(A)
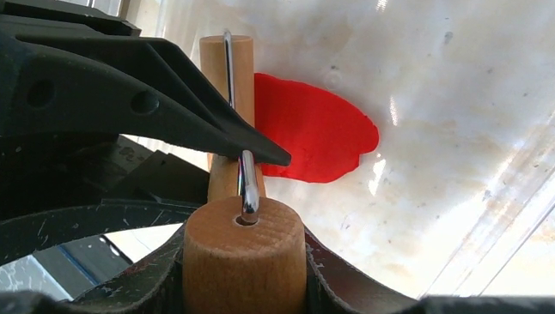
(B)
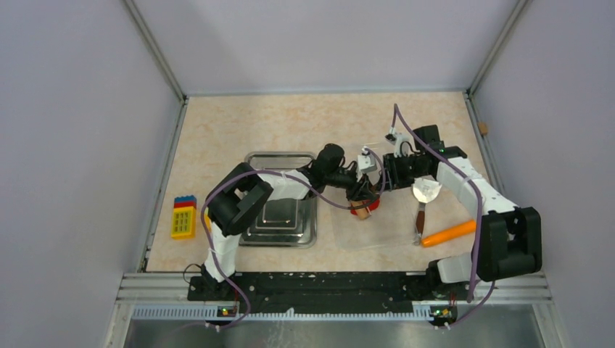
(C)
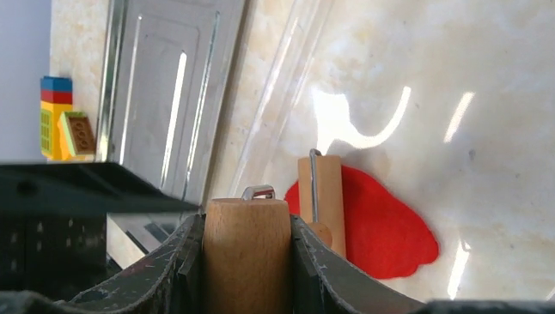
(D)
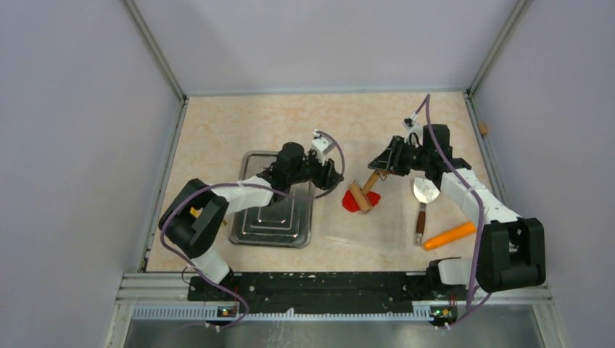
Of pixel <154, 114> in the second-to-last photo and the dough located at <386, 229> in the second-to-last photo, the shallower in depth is the dough located at <386, 229> in the second-to-last photo.
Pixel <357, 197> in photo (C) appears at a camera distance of 27.0 cm.
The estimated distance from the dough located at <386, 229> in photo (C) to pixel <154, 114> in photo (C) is 31.1 cm.
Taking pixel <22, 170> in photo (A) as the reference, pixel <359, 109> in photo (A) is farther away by 10.3 cm.
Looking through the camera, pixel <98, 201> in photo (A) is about 12.6 cm away.
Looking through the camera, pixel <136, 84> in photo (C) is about 47.1 cm away.
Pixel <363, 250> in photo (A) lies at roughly 24.2 cm from the camera.
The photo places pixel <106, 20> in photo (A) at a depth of 14.3 cm.
